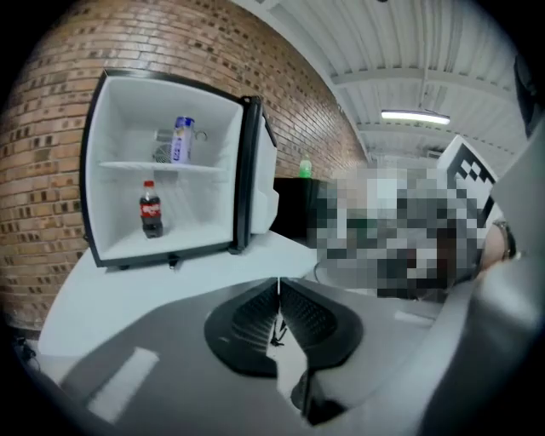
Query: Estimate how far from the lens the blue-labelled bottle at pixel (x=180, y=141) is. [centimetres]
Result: approximately 26.8 centimetres
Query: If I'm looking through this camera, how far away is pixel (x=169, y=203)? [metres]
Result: approximately 0.402 metres
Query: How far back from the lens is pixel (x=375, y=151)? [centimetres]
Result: approximately 327.4 centimetres
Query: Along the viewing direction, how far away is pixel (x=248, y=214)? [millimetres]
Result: approximately 373 millimetres
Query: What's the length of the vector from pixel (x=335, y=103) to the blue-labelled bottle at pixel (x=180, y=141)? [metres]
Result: approximately 2.183 metres
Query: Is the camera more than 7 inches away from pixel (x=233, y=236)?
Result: yes
